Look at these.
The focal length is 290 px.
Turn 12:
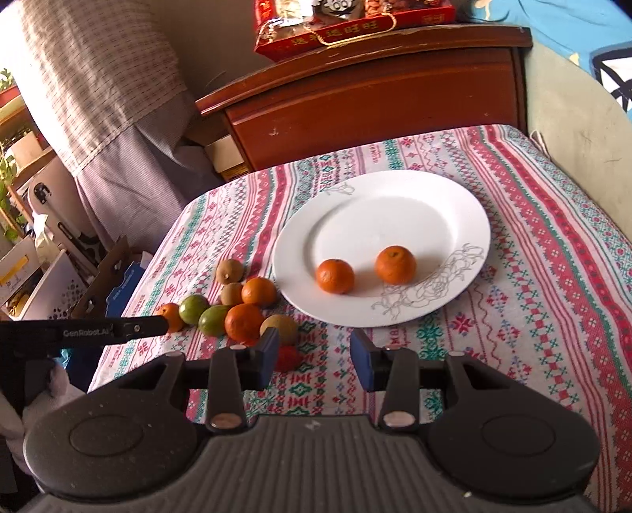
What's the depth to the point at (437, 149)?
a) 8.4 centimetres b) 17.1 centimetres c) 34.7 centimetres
c) 34.7 centimetres
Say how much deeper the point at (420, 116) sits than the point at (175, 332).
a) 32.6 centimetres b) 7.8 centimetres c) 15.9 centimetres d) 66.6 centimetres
b) 7.8 centimetres
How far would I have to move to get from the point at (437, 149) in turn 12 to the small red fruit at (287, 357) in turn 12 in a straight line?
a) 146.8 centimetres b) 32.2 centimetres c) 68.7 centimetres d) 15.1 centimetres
b) 32.2 centimetres
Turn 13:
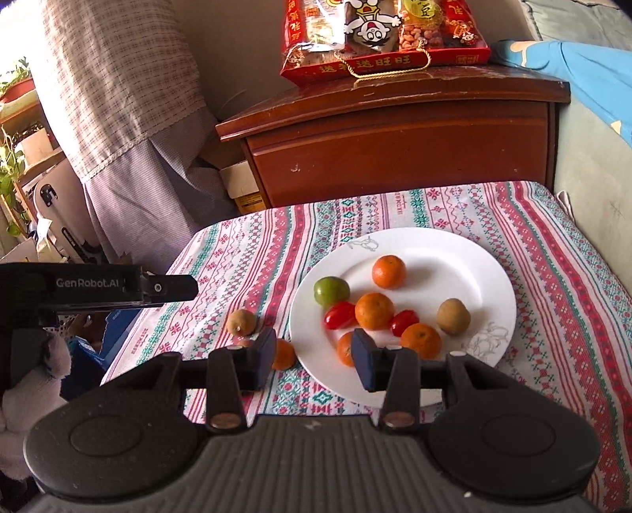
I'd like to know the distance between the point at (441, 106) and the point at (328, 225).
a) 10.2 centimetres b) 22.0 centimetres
b) 22.0 centimetres
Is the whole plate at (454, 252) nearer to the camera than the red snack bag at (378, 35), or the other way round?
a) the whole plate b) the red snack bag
a) the whole plate
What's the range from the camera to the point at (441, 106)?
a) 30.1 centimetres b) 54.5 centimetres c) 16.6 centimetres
a) 30.1 centimetres
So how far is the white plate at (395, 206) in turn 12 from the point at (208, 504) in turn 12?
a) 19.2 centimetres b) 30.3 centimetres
b) 30.3 centimetres
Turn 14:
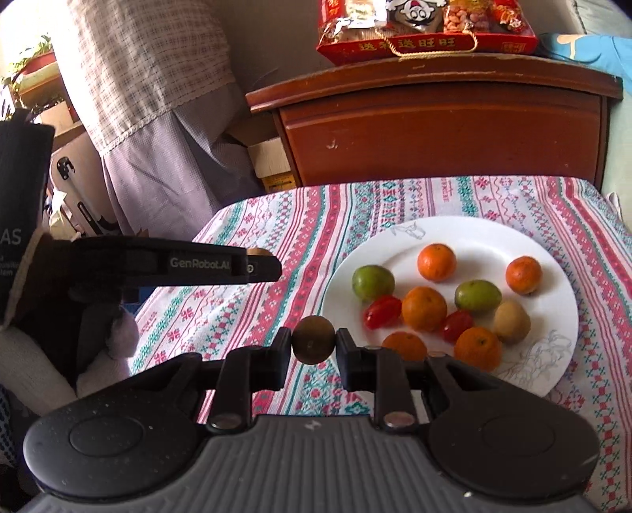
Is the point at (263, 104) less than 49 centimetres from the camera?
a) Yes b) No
a) Yes
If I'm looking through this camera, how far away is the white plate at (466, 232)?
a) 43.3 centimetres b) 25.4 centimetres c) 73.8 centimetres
b) 25.4 centimetres
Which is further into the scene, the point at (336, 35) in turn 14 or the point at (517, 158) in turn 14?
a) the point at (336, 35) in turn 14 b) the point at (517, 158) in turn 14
a) the point at (336, 35) in turn 14
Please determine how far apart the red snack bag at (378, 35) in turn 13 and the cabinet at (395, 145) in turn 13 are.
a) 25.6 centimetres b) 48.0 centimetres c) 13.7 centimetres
a) 25.6 centimetres
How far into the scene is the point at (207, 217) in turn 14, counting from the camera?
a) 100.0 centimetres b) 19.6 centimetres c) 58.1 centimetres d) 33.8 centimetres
c) 58.1 centimetres
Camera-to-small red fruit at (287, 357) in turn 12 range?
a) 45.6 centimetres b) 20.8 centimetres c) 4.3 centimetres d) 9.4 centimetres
b) 20.8 centimetres
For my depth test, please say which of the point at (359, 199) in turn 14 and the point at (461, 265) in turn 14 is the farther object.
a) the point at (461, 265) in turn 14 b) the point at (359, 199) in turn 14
b) the point at (359, 199) in turn 14
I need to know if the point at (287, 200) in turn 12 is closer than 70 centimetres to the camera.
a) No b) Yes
b) Yes
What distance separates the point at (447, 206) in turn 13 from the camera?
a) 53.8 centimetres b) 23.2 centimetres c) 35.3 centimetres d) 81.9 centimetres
c) 35.3 centimetres
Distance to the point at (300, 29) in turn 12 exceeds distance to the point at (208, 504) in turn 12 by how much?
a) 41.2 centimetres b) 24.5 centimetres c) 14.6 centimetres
a) 41.2 centimetres
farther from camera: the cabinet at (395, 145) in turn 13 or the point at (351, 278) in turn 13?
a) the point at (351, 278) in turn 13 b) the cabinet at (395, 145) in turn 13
b) the cabinet at (395, 145) in turn 13
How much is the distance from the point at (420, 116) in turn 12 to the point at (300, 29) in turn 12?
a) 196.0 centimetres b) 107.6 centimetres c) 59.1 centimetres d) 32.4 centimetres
d) 32.4 centimetres
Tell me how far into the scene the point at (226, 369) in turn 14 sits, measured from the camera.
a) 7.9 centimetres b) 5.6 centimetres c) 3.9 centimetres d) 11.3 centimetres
a) 7.9 centimetres
